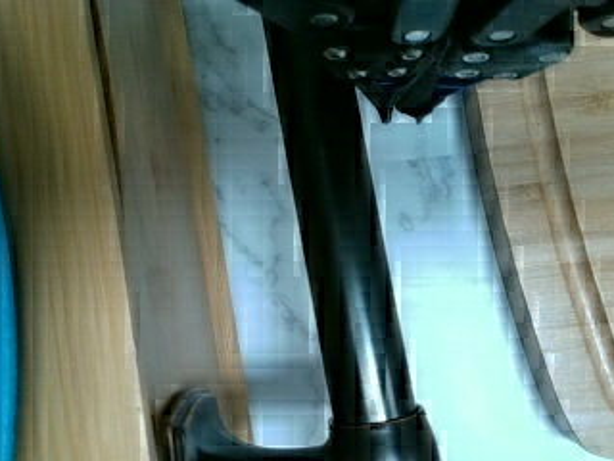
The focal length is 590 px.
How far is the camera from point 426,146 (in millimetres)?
269

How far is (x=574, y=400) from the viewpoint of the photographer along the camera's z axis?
238 millimetres

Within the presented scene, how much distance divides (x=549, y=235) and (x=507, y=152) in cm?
3.6

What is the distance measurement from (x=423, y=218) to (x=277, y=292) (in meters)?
0.07

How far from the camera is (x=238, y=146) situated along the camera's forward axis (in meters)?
0.28

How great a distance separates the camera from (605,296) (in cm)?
23.6

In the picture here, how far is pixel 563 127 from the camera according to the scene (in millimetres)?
236

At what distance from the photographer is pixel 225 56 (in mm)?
283

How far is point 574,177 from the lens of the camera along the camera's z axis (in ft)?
0.77

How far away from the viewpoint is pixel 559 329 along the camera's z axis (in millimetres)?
238

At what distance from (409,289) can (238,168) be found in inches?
3.83

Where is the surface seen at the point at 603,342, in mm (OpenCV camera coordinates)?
(115, 44, 237)

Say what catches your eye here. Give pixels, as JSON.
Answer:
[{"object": "black bar", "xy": [344, 267]}, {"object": "pale wooden strip", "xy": [160, 221]}]

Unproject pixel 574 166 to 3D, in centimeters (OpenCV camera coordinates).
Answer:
(10.3, -2.5, 23.5)

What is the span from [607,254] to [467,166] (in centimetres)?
6.6
